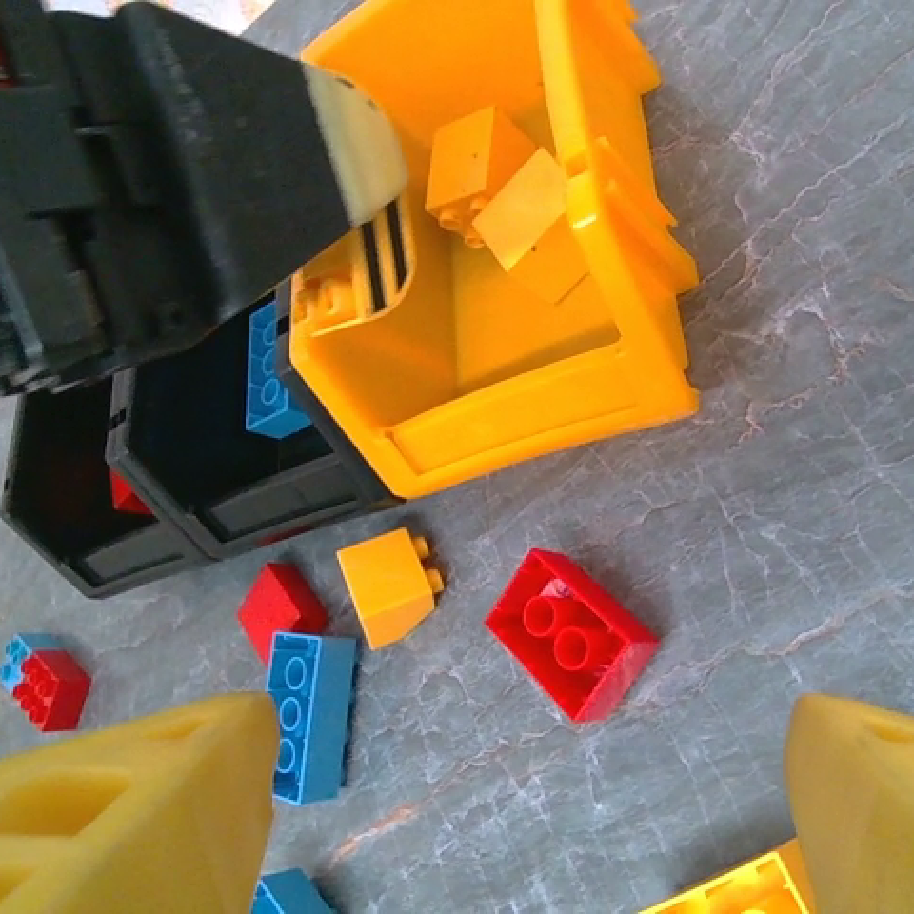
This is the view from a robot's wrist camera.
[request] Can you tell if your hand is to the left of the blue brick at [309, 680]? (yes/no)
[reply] no
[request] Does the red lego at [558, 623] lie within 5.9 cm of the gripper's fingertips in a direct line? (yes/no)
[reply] no
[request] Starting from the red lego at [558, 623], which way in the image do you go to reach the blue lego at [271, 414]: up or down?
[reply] up
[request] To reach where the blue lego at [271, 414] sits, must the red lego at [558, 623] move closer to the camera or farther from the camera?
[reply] farther
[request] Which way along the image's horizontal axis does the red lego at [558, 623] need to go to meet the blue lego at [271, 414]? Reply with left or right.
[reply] left
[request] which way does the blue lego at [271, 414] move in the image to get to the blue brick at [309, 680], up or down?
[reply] down
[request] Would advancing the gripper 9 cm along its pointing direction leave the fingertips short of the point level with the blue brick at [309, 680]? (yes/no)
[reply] yes
